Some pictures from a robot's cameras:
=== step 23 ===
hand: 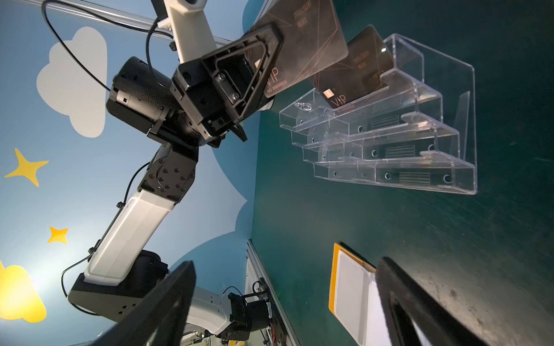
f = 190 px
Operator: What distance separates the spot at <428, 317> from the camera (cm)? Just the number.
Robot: 6.4
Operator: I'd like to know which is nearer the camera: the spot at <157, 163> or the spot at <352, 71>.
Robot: spot at <352, 71>
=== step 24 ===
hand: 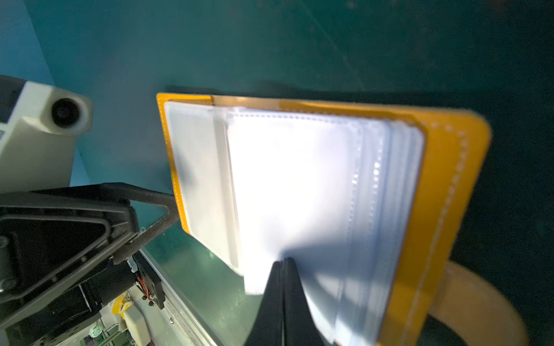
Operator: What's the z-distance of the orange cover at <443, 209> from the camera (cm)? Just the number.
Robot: 5.3
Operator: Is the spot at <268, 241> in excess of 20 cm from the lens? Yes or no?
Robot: no
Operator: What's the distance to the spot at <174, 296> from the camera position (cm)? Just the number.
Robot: 29.1
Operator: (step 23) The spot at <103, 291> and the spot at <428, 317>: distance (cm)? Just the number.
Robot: 41.8
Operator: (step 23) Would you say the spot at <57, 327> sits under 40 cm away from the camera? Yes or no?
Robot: no
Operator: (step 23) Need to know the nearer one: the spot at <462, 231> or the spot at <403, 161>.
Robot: spot at <462, 231>
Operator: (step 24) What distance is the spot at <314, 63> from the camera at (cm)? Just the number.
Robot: 6.8
